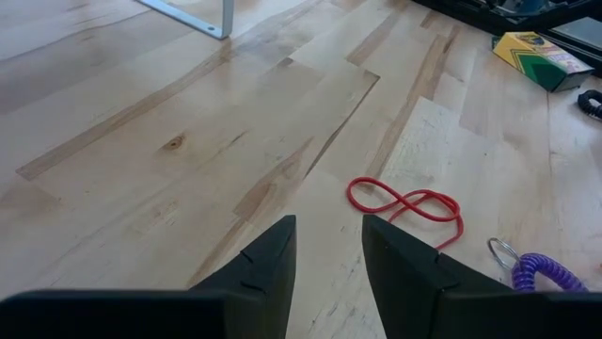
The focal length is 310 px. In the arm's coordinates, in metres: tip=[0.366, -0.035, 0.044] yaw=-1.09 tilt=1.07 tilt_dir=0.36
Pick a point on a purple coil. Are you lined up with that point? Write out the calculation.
Purple coil: pixel (533, 263)
Where the gripper would land if lowered vertically: (296, 287)
Gap right in the picture ≈ 0.144 m
Gap up in the picture ≈ 0.021 m
Picture right, in the arm's axes = (cos(yaw), sin(yaw)) = (cos(-1.09), sin(-1.09)) = (0.462, -0.887)
Picture up, in the arm's axes = (-sin(yaw), cos(yaw)) = (0.887, 0.462)
Move = gap right × picture right + gap up × picture up = 0.144 × (0.462, -0.887) + 0.021 × (0.887, 0.462) = (0.085, -0.118) m
New position = tip + move = (0.366, -0.035) + (0.085, -0.118) = (0.451, -0.153) m
Length of the move = √(0.085² + (-0.118)²) = 0.145 m
Lined up (within 0.02 m)? 0.145 ≥ 0.02, so no
